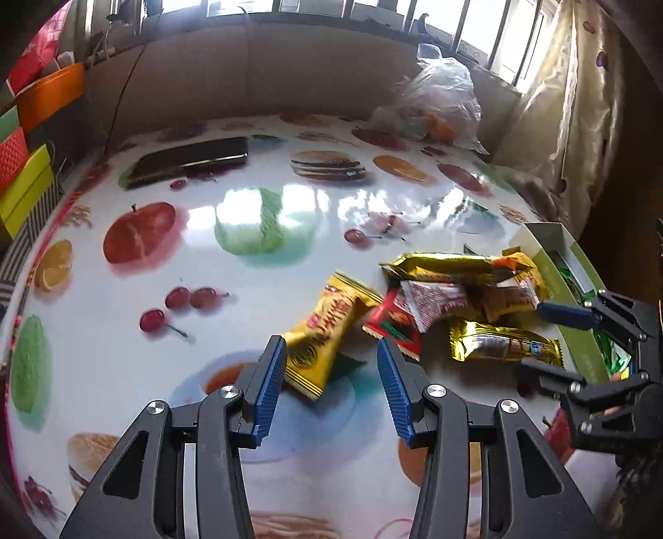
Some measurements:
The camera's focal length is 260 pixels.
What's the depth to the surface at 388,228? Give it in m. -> 0.230 metres
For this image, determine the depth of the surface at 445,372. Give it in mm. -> 150 millimetres
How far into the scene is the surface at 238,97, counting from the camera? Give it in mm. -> 368 millimetres
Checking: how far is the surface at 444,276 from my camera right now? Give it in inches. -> 6.6 inches
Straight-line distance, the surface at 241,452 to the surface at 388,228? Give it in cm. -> 21.1 centimetres
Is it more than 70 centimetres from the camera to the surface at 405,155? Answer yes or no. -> No
